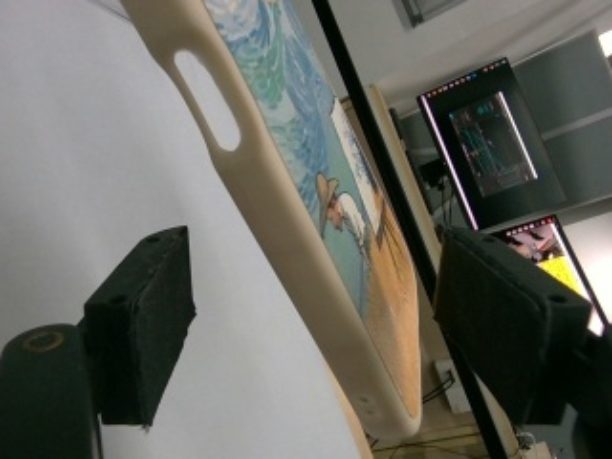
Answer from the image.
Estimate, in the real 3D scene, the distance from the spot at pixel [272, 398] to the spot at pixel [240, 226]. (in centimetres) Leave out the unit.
14.0
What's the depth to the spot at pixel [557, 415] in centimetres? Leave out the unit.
7.7
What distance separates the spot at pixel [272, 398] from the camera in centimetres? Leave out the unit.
30.0
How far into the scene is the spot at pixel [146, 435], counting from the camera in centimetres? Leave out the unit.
18.5
